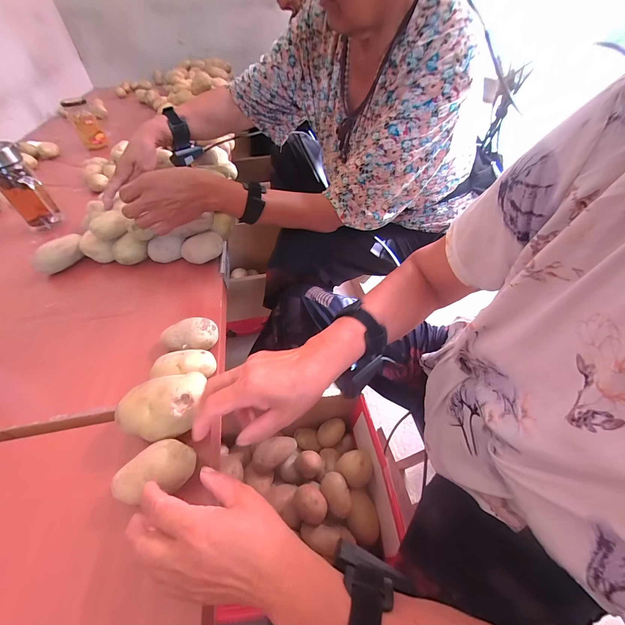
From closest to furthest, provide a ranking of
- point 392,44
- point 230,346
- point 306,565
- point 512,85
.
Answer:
point 306,565, point 392,44, point 512,85, point 230,346

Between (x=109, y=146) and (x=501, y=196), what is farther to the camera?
(x=109, y=146)

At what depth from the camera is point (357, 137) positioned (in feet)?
1.686

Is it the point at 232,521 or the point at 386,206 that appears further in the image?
the point at 386,206

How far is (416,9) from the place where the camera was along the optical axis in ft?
1.250

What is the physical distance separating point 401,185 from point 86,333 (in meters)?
0.562

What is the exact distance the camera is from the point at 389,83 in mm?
427

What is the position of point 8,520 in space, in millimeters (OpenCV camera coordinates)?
(-299, 205, 282)

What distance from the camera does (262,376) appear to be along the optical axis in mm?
260

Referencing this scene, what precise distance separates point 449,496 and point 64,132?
1.642 metres

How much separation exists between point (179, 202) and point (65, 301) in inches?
10.74

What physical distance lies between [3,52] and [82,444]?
1.494 m

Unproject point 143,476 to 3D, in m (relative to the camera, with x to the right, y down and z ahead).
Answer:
(-0.154, 0.149, 0.260)

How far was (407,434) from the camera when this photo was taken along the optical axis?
712 millimetres

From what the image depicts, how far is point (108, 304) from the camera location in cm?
48.7

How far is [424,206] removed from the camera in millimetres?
584

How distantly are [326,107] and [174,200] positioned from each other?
363 millimetres

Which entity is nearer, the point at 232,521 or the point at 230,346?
the point at 232,521

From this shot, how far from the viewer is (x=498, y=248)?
0.809ft

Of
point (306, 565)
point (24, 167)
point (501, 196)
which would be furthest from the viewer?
point (24, 167)

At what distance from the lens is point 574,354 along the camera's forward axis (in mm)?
194

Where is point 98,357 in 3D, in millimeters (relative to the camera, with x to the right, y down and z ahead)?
(-324, 68, 433)

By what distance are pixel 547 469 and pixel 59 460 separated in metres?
0.475
